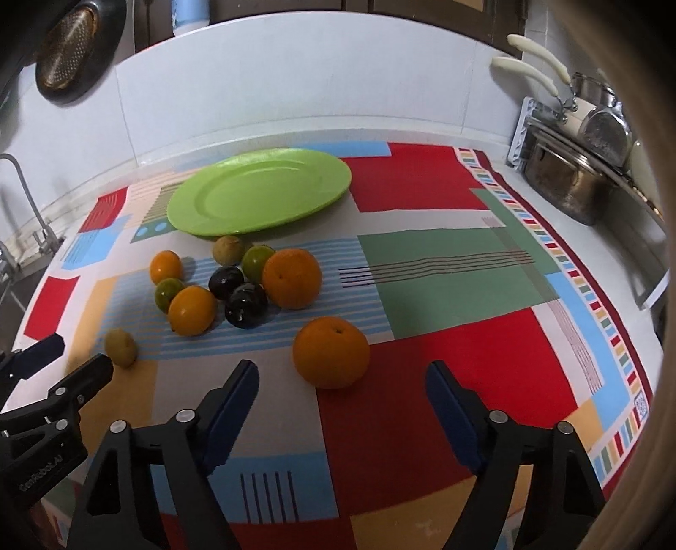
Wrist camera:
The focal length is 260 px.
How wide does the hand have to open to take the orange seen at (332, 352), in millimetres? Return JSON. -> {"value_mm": 41}
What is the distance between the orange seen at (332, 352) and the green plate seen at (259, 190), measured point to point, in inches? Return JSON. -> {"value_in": 9.2}
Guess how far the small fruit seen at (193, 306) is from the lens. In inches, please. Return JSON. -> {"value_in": 5.8}
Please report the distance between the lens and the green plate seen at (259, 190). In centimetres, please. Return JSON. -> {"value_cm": 28.1}
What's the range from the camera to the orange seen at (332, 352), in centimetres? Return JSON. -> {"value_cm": 12.7}
